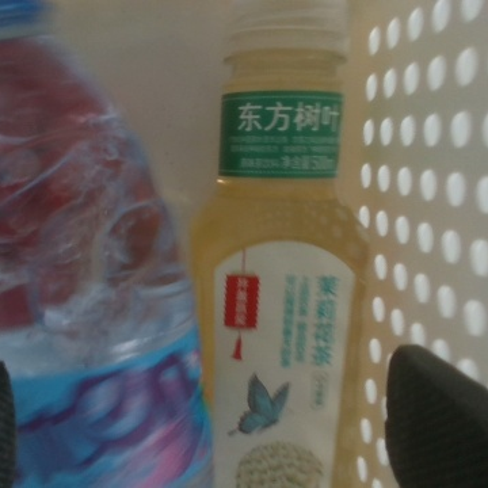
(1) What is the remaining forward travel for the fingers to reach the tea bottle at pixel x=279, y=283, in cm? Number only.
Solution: 6.8
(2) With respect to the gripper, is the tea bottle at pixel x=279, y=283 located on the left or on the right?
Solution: right
